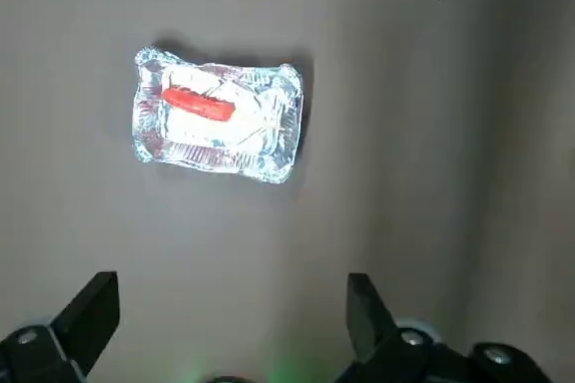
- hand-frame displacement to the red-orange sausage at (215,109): 2.1 inches to the left / 2.4 inches up / 15.3 inches forward
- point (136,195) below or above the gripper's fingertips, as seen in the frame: above
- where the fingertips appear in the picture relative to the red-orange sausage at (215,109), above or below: below
